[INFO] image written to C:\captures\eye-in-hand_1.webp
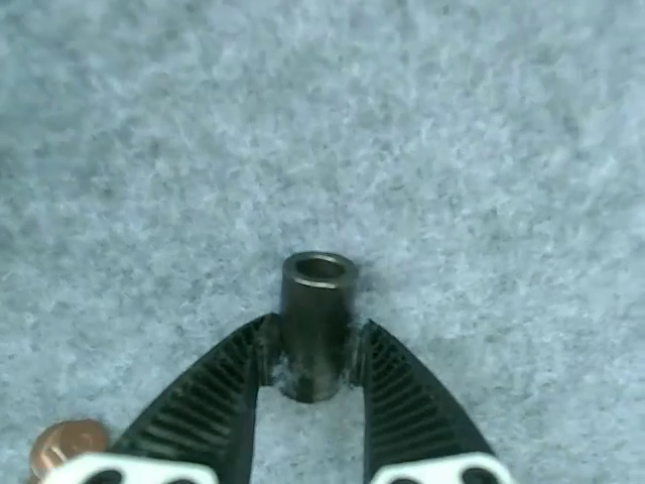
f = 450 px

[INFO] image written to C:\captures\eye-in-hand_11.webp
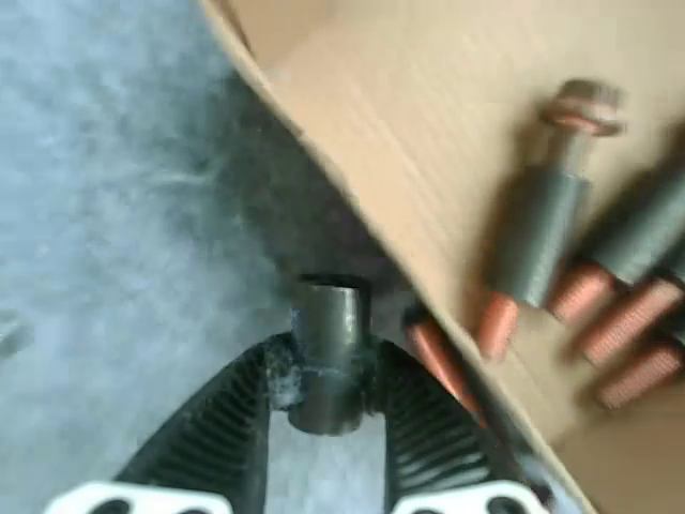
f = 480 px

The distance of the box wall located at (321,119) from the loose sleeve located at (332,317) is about 5.2 centimeters.
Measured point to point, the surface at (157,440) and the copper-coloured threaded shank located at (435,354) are 7.4 centimeters apart.
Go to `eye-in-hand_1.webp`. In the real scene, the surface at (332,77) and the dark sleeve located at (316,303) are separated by 4.9 centimeters, point to point.
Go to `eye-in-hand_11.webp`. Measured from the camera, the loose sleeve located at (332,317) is 10.4 centimeters away.
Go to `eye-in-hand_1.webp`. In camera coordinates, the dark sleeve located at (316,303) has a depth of 10.2 centimeters.
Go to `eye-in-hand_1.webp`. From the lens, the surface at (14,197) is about 10.9 centimeters away.
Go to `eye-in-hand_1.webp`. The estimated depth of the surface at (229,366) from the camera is 10.1 centimeters.
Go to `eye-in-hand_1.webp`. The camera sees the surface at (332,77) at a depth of 9.7 centimeters.
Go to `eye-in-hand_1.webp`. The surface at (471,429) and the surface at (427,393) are 1.1 centimeters apart.
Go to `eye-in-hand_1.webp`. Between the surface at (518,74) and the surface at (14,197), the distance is 11.9 centimeters.
